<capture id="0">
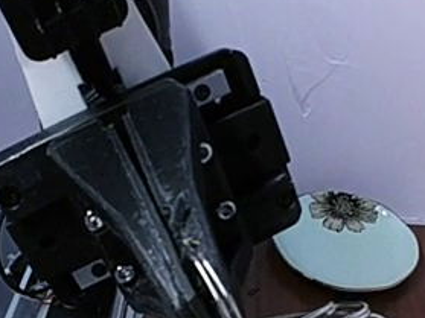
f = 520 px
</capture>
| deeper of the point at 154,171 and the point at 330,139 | the point at 330,139 |
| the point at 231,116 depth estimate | 18.0 cm |
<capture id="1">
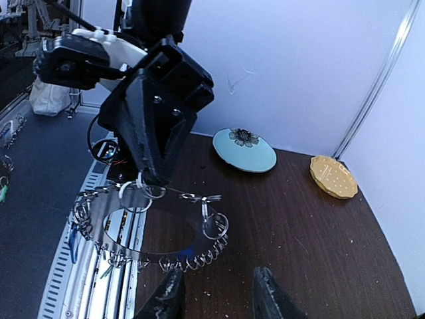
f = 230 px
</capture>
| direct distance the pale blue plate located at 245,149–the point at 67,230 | 52.4 cm |
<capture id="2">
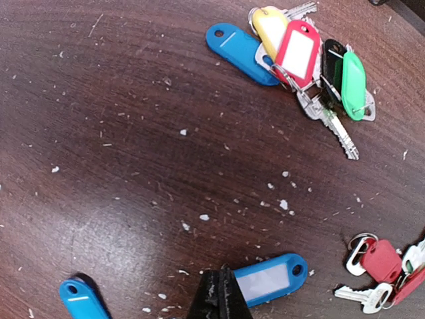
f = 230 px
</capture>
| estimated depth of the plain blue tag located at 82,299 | 9.1 cm |
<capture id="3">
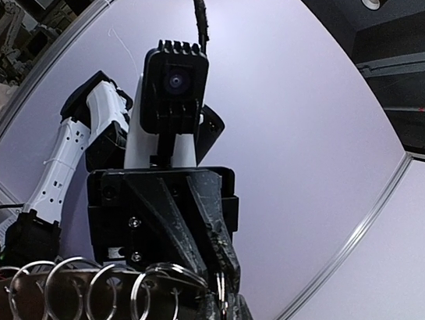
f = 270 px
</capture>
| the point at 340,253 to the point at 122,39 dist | 91.5 cm |
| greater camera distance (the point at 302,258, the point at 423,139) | the point at 423,139 |
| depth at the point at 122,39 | 55.5 cm |
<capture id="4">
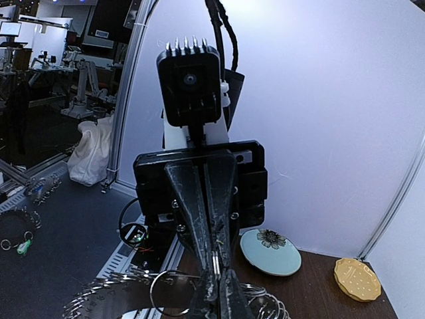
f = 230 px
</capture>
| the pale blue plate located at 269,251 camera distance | 62.5 cm |
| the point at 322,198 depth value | 68.4 cm |
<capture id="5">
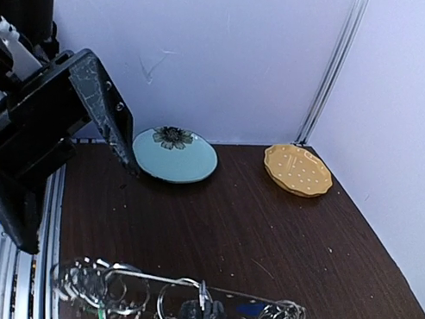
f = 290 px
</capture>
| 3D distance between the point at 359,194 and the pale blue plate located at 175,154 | 49.4 cm |
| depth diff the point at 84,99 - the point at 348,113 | -60.5 cm |
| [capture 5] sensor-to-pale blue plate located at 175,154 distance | 67.7 cm |
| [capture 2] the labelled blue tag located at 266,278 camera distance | 10.0 cm |
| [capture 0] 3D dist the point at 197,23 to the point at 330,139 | 25.0 cm |
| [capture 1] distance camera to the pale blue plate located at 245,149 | 68.1 cm |
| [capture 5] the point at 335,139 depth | 80.7 cm |
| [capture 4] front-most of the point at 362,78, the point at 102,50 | the point at 362,78 |
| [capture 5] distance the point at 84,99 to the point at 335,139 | 78.5 cm |
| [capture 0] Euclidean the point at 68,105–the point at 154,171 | 6.6 cm |
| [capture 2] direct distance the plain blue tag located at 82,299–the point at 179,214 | 7.4 cm |
